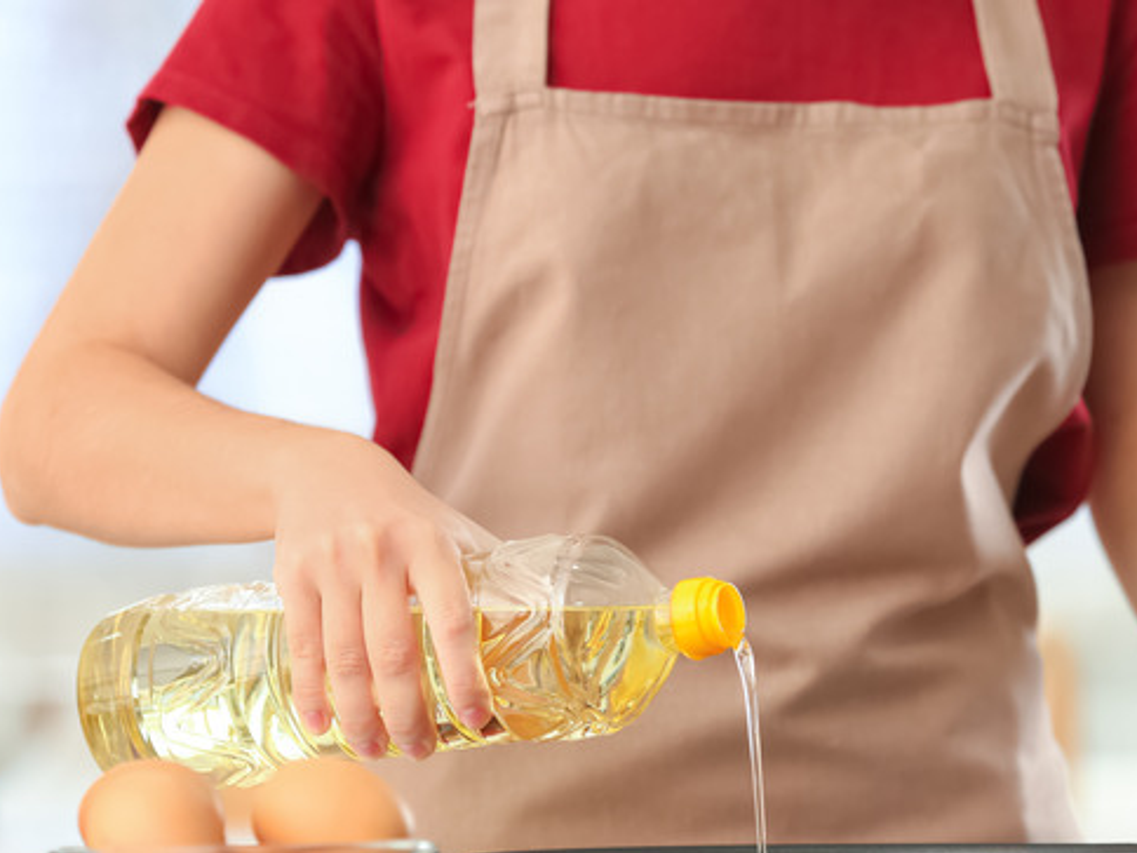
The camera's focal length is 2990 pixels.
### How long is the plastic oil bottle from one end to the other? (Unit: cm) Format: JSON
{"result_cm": 28.2}

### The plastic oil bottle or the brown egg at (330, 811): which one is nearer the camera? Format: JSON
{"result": "brown egg"}

